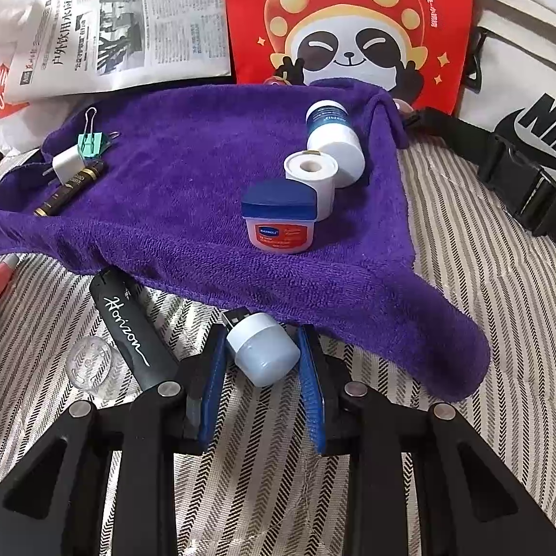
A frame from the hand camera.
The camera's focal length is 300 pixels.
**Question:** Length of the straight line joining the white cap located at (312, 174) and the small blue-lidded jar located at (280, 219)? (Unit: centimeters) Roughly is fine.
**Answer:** roughly 3 cm

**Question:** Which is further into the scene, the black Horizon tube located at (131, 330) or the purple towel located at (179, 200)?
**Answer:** Probably the purple towel.

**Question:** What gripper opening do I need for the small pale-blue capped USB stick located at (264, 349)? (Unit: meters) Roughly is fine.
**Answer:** That'd be about 0.02 m.

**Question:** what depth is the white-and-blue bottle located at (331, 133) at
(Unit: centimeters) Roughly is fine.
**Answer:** The depth is 17 cm.

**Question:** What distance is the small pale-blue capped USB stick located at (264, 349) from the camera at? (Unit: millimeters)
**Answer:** The camera is 104 mm from the small pale-blue capped USB stick located at (264, 349).

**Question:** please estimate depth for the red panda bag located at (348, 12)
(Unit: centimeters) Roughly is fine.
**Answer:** 18 cm, roughly.

